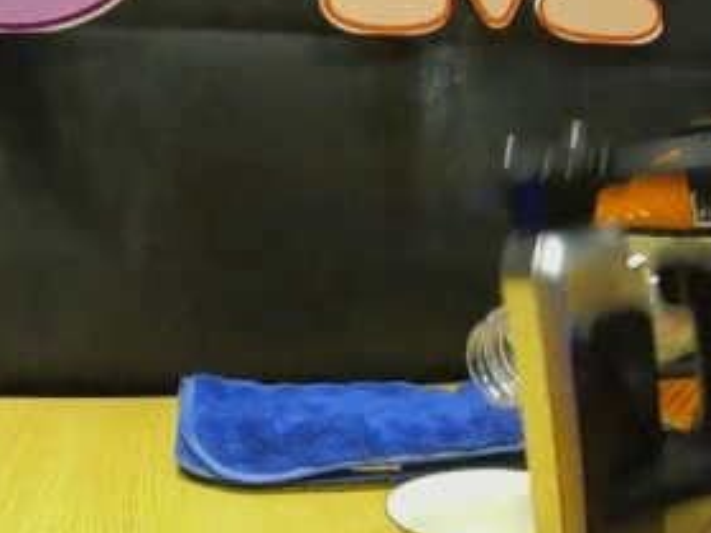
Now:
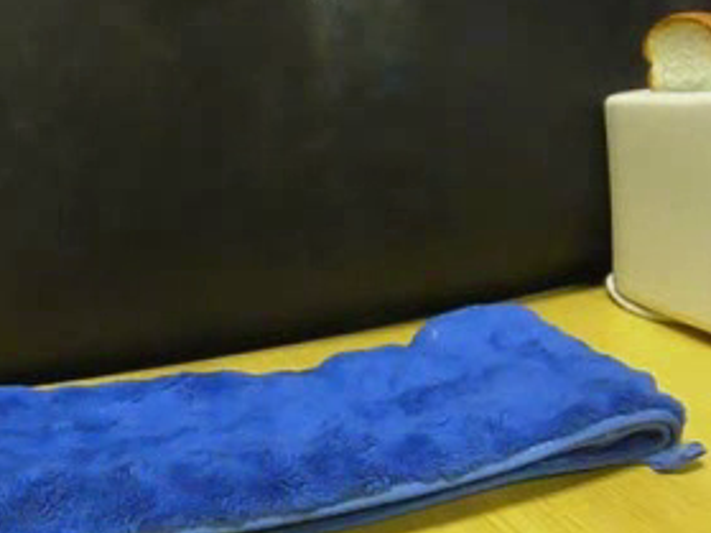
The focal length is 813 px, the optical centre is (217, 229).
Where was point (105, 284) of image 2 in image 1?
[304, 323]
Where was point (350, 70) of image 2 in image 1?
[497, 187]
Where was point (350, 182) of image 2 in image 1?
[486, 267]
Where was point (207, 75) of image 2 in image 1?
[399, 181]
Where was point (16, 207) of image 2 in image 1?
[251, 260]
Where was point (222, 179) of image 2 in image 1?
[399, 257]
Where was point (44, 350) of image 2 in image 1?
[249, 368]
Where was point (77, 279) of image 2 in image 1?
[284, 317]
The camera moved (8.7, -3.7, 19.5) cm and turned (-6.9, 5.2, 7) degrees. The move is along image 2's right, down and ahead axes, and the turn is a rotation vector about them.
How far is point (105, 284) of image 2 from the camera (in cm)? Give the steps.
In image 1: (304, 323)
Lens distortion: too large to triangulate
Estimated depth ≈ 50.7 cm
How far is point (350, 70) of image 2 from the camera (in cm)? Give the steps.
In image 1: (497, 187)
Lens distortion: too large to triangulate
Estimated depth ≈ 49.3 cm
